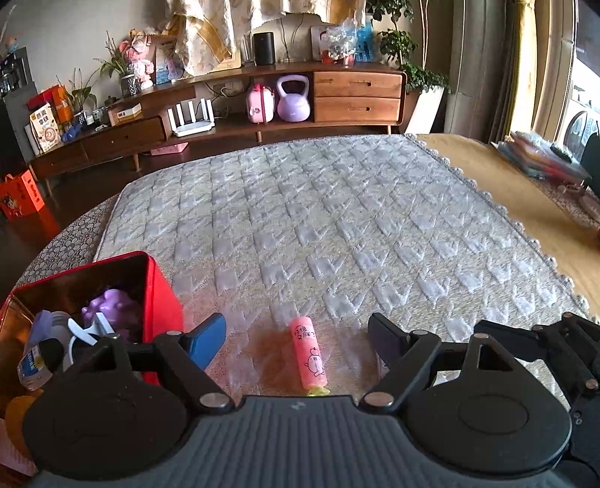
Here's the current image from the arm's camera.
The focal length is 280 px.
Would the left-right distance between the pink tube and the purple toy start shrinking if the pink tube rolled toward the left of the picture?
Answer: Yes
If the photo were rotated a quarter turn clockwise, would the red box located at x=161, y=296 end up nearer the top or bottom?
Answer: Top
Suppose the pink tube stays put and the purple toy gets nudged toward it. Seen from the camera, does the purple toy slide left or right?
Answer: Right
